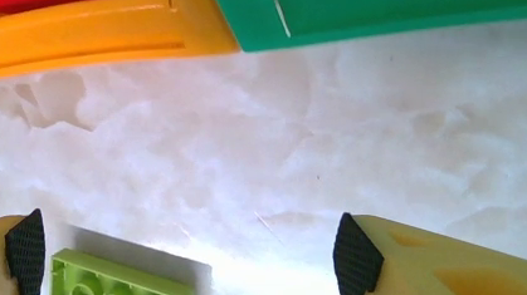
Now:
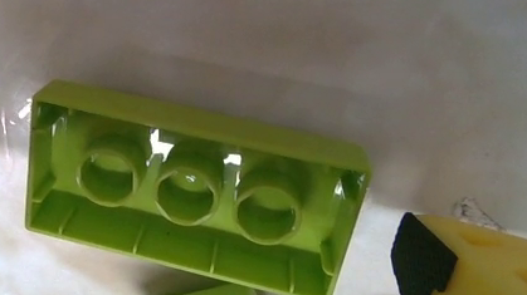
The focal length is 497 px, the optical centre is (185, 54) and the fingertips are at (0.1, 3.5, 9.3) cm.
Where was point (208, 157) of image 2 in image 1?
[125, 290]
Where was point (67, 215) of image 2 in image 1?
out of view
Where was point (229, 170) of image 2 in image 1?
out of view
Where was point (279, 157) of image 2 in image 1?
[153, 293]
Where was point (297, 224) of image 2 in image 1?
out of view
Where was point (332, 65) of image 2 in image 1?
[181, 245]
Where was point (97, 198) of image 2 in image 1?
out of view
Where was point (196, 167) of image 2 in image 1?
out of view
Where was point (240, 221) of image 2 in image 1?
out of view
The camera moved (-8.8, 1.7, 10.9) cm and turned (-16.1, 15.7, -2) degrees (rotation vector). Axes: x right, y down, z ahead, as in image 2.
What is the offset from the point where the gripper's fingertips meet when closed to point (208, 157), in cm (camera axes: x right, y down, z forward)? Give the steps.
Match in image 1: (125, 290)
Lens distortion: small
With the camera's turn undone = (125, 290) rotated by (16.1, -15.7, 2) degrees = (-16, 141)
Shift in x = -16 - 208 = -224 px
Pixels from centre = -16 - 185 = -201 px
Depth = (focal length * move right - pixels from centre * move ahead) / shift = (497 * (-8.8) - (-201) * 10.9) / (-224) = (-4373.6 - (-2190.9)) / (-224) = -2182.7 / (-224) = 9.7 cm
Right of the camera = (x - centre x) * depth / focal length = (208 - 185) * 9.7 / 497 = 0.4 cm
Down from the camera = (y - centre y) * depth / focal length = (157 - 54) * 9.7 / 497 = 2.0 cm
From the fingertips = (right, down, depth) - fingertips = (0.4, 2.0, 9.7) - (0.1, 3.5, 9.3) = (0.3, -1.5, 0.4) cm
Would closing now pinch that exact spot? maybe
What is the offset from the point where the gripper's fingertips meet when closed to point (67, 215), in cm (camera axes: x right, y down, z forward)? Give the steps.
Match in image 1: out of view, so can't triangulate
Estimated depth ≈ 10.5 cm
Right of the camera = (x - centre x) * depth / focal length = (67 - 185) * 10.5 / 497 = -2.5 cm
Down from the camera = (y - centre y) * depth / focal length = (215 - 54) * 10.5 / 497 = 3.4 cm
From the fingertips = (right, down, depth) - fingertips = (-2.5, 3.4, 10.5) - (0.1, 3.5, 9.3) = (-2.6, -0.1, 1.2) cm
Would closing now pinch that exact spot? maybe
